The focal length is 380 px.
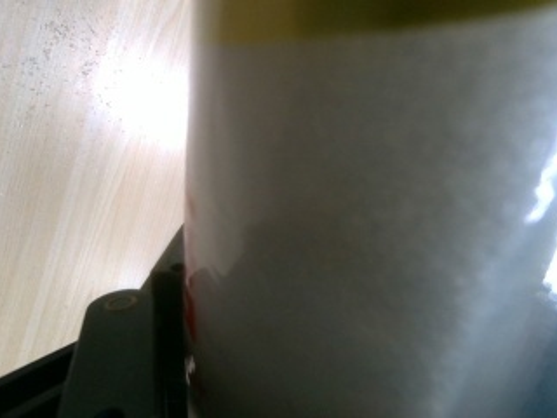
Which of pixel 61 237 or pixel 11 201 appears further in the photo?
pixel 61 237

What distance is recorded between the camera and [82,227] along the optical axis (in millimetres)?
275

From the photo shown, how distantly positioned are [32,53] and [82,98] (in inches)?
1.85

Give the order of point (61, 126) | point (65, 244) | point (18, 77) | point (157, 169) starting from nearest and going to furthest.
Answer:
point (18, 77)
point (61, 126)
point (65, 244)
point (157, 169)

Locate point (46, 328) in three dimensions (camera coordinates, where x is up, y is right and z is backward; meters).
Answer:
(-0.089, -0.174, -0.282)

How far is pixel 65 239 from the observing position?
0.856 ft

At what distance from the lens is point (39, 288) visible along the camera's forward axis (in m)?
0.252

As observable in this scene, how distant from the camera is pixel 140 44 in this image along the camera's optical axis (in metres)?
0.255

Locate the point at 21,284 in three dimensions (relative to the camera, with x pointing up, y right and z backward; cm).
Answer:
(-4.7, -15.9, -23.4)

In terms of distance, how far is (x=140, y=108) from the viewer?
0.288 m

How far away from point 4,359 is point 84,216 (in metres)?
0.104

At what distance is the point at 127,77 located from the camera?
0.841 feet

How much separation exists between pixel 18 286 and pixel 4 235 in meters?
0.044

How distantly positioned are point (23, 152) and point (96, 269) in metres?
0.146

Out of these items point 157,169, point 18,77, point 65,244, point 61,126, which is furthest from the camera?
point 157,169

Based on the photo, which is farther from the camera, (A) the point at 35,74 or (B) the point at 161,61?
(B) the point at 161,61

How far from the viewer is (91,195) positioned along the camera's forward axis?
0.889ft

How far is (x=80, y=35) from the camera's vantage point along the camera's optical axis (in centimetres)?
20.0

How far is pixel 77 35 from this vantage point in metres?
0.198

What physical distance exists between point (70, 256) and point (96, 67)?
136 mm

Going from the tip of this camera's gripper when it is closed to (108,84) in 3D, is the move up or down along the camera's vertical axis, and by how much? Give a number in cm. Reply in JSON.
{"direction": "up", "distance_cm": 8.6}

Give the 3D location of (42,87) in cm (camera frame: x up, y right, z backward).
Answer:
(6.1, -11.8, -18.9)

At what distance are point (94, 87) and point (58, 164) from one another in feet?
0.167

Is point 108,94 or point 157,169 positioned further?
point 157,169

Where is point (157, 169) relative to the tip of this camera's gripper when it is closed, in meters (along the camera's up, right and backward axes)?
(0.041, -0.116, -0.222)

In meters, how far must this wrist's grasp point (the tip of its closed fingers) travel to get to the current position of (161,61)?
0.235
